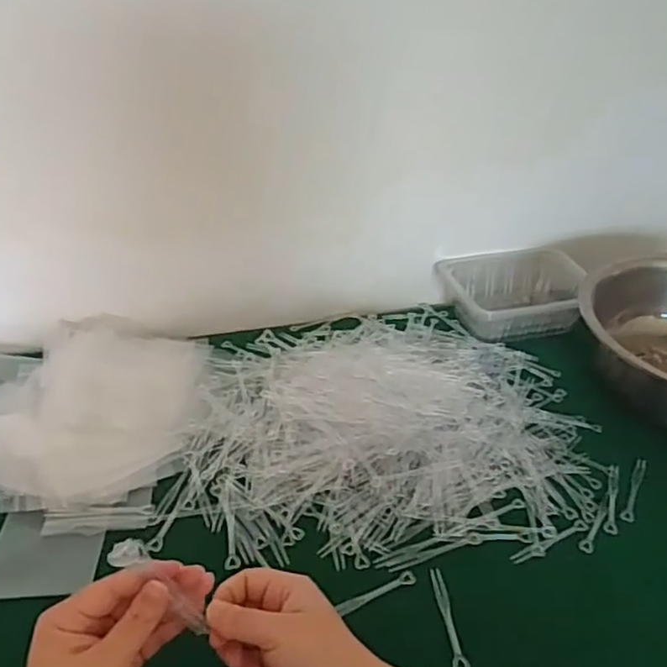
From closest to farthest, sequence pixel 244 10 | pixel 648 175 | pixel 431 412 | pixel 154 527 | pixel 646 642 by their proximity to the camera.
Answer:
pixel 646 642, pixel 154 527, pixel 431 412, pixel 244 10, pixel 648 175

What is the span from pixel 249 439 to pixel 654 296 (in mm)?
476

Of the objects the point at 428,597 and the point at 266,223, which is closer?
the point at 428,597

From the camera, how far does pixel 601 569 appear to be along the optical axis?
50.0 centimetres

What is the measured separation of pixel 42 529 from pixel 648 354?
0.666 m

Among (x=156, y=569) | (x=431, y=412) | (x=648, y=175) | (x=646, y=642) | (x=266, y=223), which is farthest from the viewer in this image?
(x=648, y=175)

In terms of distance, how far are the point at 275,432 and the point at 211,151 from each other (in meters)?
0.344

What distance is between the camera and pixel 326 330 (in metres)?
0.788

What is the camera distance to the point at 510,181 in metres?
0.889

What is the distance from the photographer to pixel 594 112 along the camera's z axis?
873mm

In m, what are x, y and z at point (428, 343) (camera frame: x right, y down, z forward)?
(0.109, 0.012, 0.749)

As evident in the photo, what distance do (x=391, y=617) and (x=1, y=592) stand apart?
29.1cm

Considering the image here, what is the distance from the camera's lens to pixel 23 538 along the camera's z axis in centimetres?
53.1

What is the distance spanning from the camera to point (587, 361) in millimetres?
742

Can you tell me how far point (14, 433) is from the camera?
604 millimetres

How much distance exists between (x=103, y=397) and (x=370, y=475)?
265 mm

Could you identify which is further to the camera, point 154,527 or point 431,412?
point 431,412

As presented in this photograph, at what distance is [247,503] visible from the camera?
0.563 m

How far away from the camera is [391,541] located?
53.4 centimetres

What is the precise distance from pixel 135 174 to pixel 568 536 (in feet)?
1.990

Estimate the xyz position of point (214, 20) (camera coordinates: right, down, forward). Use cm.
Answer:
(-11.9, -31.7, 69.7)

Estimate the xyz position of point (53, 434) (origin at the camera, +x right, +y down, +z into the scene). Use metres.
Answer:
(-0.248, 0.091, 0.597)
